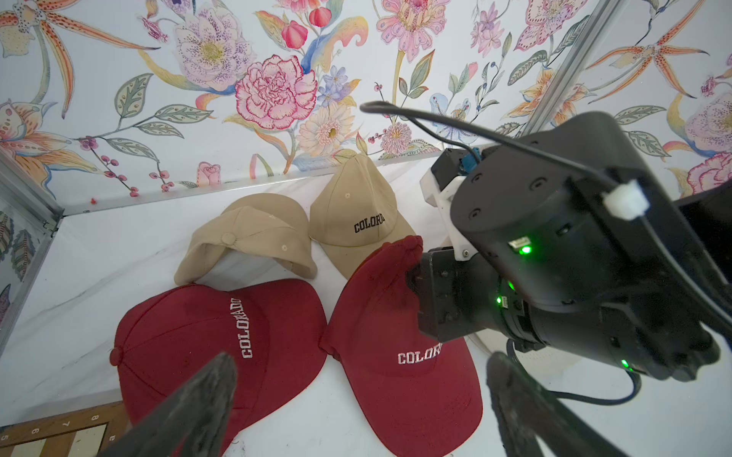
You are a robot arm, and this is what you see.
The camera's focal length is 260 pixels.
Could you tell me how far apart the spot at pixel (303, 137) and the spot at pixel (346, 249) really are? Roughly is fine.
Estimated: 11 in.
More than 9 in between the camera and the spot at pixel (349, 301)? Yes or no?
yes
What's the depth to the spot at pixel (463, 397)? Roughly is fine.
Maybe 12 in.
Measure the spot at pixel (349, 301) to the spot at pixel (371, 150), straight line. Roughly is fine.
Best guess: 17 in.
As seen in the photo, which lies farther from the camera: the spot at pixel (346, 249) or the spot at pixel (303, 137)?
The spot at pixel (303, 137) is the more distant one.
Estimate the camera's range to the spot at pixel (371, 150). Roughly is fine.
Depth: 26 in.
